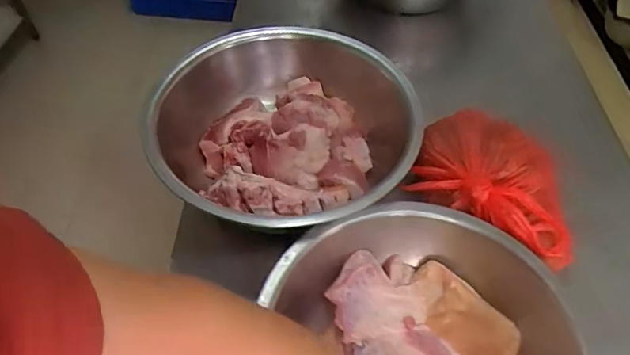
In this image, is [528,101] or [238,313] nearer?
[238,313]

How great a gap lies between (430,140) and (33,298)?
1.988 ft

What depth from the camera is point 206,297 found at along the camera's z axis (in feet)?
0.98

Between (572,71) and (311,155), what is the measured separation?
841mm

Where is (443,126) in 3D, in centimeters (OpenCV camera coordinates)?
(20.5, -8.1, 73.8)

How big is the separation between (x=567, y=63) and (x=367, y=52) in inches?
26.66

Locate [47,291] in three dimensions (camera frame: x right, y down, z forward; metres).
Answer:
(-0.128, 0.054, 0.221)

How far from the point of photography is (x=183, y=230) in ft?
2.41

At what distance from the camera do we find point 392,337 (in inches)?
23.20

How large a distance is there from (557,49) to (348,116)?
0.69m

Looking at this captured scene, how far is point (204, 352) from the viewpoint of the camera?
0.30 meters

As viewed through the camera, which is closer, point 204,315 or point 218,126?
point 204,315

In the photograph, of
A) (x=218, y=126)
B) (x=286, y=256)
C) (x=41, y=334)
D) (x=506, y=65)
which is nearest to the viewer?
(x=41, y=334)

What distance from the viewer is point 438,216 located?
617mm

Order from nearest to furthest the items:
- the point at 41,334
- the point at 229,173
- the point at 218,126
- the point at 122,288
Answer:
the point at 41,334 → the point at 122,288 → the point at 229,173 → the point at 218,126

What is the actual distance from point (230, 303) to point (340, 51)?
2.047 feet

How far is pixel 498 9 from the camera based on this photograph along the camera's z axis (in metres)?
1.12

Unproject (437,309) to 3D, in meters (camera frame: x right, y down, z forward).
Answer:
(0.163, 0.176, 0.617)

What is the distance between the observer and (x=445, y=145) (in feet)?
2.34

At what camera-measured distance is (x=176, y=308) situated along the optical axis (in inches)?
11.47

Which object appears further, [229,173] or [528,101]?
[528,101]

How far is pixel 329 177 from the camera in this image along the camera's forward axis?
732 millimetres

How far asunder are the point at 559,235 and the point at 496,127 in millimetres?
179
